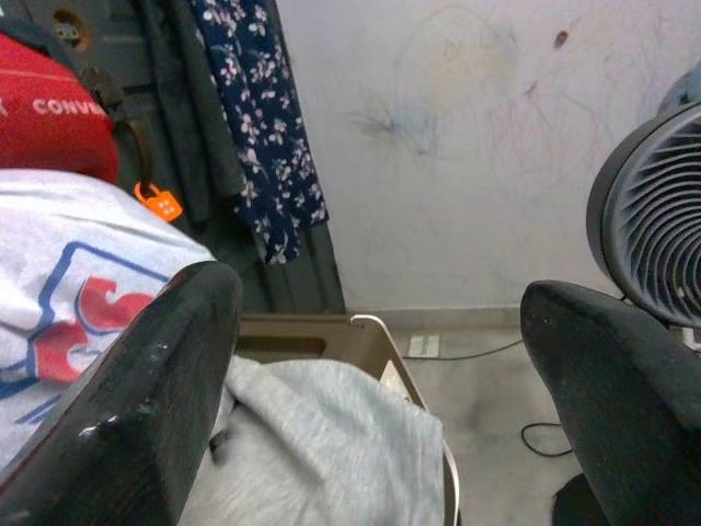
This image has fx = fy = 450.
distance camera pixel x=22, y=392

~22.9 centimeters

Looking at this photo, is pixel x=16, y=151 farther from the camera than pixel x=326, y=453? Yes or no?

yes

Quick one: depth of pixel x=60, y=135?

~35.1 centimeters

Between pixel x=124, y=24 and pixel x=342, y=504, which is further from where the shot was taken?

pixel x=124, y=24

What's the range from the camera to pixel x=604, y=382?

~7.3 centimeters

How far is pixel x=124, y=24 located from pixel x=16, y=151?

~52.1 centimeters

